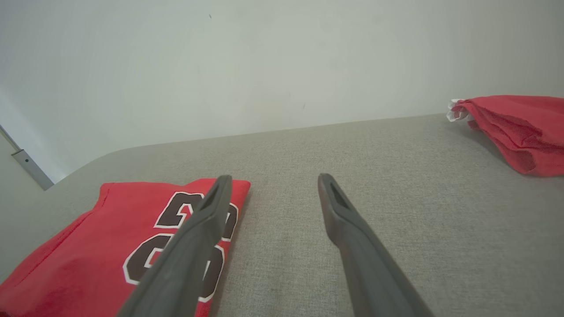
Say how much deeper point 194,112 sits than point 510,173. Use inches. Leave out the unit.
17.2
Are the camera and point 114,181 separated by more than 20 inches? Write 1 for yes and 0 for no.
0
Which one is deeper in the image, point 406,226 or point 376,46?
point 376,46
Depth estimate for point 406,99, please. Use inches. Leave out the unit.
20.8
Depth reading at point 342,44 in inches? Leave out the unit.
19.5
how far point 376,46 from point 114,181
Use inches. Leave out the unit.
23.5
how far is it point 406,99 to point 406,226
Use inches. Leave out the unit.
17.9
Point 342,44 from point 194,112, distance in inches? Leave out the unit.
17.6
